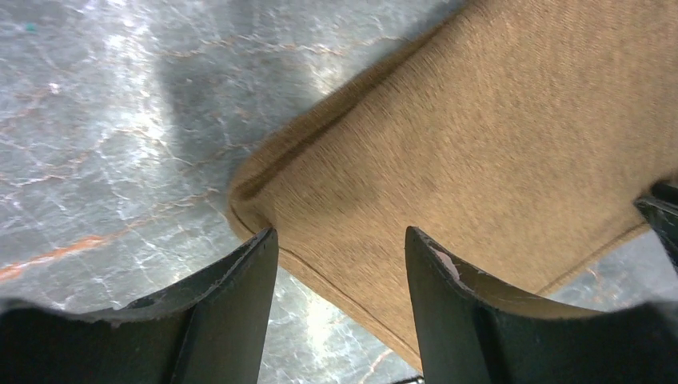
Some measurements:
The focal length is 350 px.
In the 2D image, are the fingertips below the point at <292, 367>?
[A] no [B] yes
[A]
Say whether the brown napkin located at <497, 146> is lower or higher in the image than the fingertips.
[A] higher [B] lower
[A]
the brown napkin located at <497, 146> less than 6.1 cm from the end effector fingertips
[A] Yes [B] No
[B]
